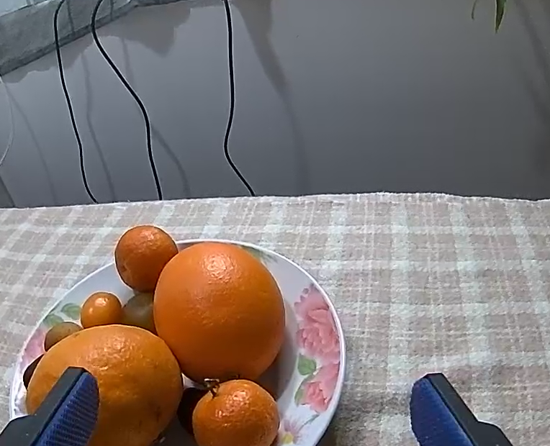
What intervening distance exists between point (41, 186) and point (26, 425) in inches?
25.84

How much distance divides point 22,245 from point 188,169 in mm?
267

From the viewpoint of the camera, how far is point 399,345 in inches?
9.29

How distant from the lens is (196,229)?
0.35m

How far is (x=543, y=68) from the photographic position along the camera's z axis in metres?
0.42

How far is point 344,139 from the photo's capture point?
523 millimetres

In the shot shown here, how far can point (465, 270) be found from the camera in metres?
0.28

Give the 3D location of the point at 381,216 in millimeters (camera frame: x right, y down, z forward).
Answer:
(81, -6, 333)

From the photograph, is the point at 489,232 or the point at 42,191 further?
the point at 42,191

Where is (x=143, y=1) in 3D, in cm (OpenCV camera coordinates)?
(-14.0, -24.7, 43.0)

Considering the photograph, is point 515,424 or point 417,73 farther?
point 417,73

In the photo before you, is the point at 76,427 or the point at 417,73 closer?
the point at 76,427

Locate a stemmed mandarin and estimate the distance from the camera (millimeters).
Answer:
(235,421), 163 millimeters

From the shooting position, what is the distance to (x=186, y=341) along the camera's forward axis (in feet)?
0.63

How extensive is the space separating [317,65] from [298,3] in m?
0.07

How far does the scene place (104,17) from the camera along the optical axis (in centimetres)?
45.9

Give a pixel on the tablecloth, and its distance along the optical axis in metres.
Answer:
(500, 306), 0.246 metres

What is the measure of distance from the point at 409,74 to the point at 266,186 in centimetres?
23.4

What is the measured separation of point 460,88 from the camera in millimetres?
456
